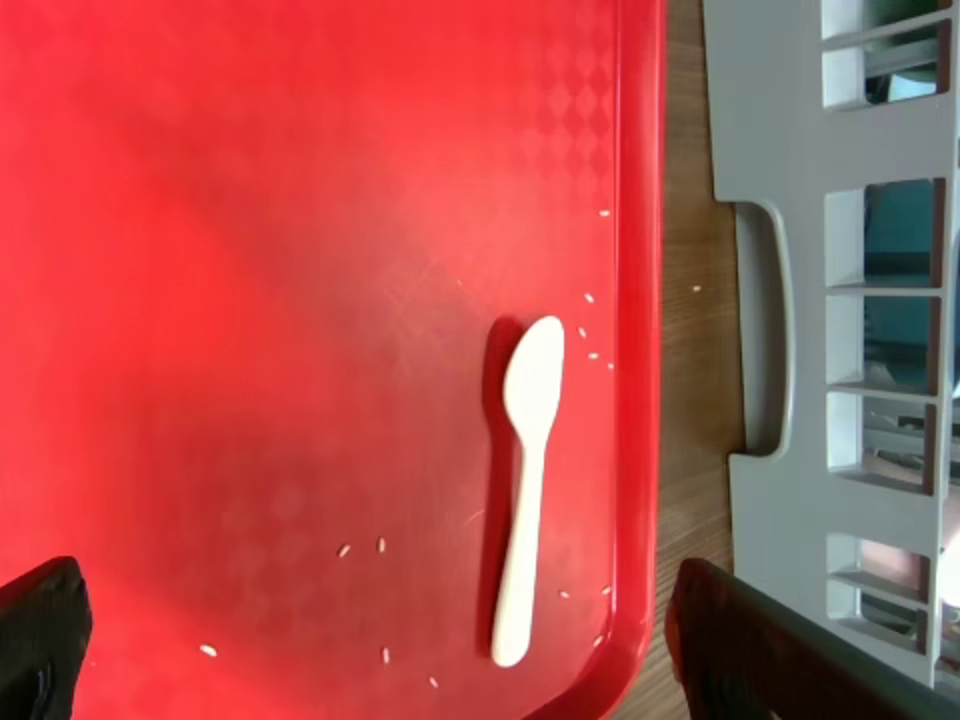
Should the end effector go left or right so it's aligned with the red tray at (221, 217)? left
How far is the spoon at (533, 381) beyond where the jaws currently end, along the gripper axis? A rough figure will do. 7 in
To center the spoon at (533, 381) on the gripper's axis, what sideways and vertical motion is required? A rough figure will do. 2 in right; 2 in down
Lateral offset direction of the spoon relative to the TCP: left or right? right
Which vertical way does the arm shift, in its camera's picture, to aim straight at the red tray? up
